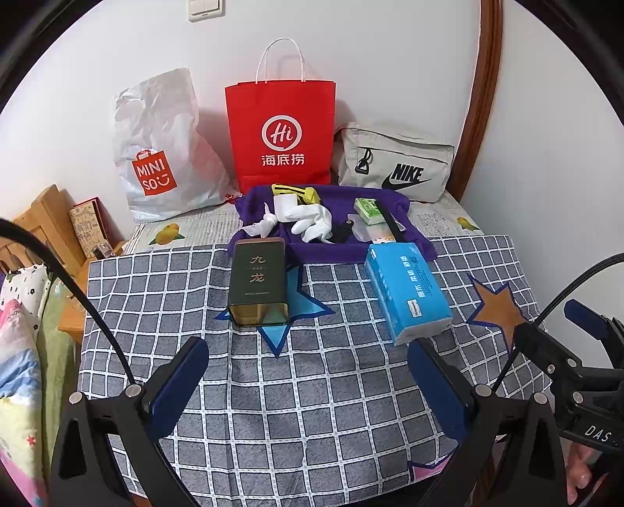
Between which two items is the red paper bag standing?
The red paper bag stands between the white plastic bag and the cream Nike bag.

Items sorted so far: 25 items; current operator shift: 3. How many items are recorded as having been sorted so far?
25 items

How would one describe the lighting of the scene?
Bright and even

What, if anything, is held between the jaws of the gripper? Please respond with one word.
Nothing

Work out whether the red paper shopping bag at pixel (280,132) or the crinkled white plastic shop bag at pixel (163,145) is the more distant one.
The red paper shopping bag.

